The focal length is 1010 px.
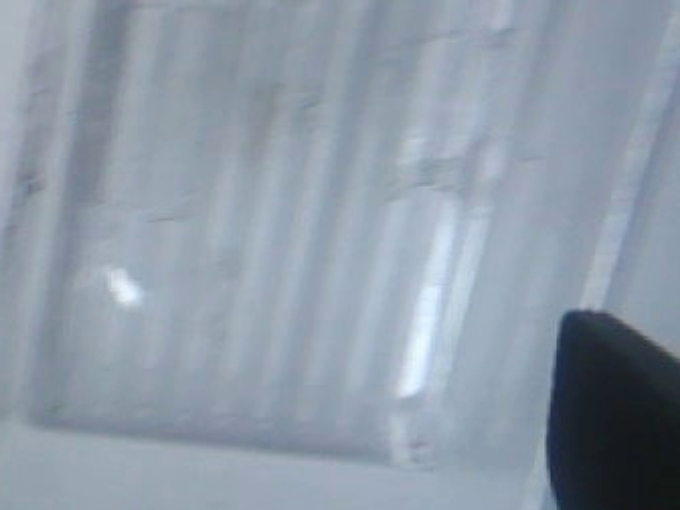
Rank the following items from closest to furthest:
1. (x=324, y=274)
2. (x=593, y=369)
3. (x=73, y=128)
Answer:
(x=593, y=369) → (x=73, y=128) → (x=324, y=274)

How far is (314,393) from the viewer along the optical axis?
0.285m

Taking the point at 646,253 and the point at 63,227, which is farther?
the point at 646,253

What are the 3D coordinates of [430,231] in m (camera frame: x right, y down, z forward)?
(0.024, -0.006, 0.272)

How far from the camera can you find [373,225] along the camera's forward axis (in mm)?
268

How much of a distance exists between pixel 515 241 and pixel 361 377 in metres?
0.056

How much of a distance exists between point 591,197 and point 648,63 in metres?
0.038

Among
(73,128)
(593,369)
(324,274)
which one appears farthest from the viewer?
(324,274)

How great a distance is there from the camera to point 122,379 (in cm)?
27.5

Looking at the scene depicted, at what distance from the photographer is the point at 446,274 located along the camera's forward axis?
10.93 inches

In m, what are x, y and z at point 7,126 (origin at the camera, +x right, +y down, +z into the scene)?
(-0.083, -0.032, 0.245)

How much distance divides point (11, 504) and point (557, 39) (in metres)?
0.192

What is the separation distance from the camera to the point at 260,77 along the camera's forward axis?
0.820 feet

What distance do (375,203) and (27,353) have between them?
10.0 cm

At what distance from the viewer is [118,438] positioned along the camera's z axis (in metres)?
0.281

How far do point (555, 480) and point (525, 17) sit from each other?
0.156 metres

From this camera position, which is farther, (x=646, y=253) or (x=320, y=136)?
(x=646, y=253)

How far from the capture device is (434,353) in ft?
0.938

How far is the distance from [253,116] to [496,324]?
8.9cm

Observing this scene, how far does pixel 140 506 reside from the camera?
0.949ft

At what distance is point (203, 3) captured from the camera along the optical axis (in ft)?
0.791

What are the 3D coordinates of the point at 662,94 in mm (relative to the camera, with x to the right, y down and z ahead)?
(83, -42, 269)
